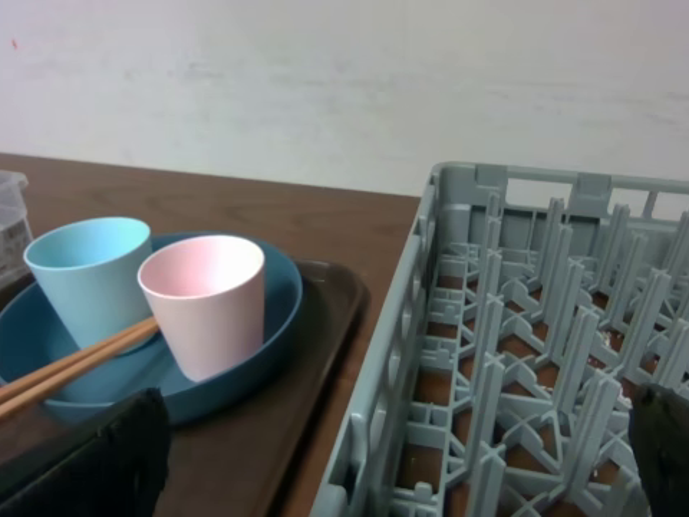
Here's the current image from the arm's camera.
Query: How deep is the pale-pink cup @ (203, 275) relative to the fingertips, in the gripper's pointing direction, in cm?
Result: 21.7
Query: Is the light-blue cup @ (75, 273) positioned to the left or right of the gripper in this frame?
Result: left
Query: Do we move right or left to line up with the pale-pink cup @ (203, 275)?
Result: left
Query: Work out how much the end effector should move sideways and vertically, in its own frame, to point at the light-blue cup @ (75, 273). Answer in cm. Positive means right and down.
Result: [-19.5, 5.7]
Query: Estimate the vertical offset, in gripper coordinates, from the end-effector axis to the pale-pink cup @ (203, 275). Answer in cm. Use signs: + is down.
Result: 7.5
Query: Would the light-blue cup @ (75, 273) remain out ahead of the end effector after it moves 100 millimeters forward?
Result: Yes.
